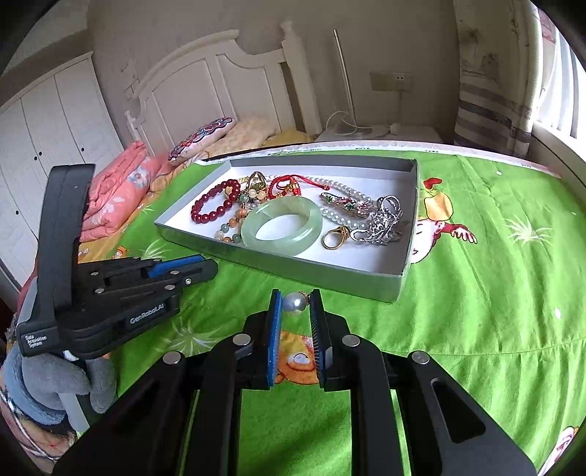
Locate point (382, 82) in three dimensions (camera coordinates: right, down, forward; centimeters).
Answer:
(37.2, -68.1, 72.2)

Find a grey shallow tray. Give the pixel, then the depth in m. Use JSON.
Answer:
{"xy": [315, 273], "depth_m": 0.151}

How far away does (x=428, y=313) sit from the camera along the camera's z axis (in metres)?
0.126

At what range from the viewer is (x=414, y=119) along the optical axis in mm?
778

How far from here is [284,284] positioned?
0.576ft

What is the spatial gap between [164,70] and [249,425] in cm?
163.0

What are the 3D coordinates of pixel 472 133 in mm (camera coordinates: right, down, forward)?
(544, -335, 469)

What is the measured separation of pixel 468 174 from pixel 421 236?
0.160 metres

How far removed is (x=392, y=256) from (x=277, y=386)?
0.414 feet

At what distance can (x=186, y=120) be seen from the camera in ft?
3.803

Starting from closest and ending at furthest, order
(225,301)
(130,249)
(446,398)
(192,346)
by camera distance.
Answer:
(446,398) → (192,346) → (225,301) → (130,249)

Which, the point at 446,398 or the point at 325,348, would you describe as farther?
the point at 325,348

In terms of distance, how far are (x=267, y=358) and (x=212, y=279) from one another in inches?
5.70

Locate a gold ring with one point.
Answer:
(335, 236)

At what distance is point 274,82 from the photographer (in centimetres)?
85.8

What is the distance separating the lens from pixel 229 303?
0.173 meters

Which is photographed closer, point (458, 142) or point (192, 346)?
point (192, 346)

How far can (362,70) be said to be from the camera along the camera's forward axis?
717 millimetres

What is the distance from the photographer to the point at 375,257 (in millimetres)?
172

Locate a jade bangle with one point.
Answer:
(282, 227)
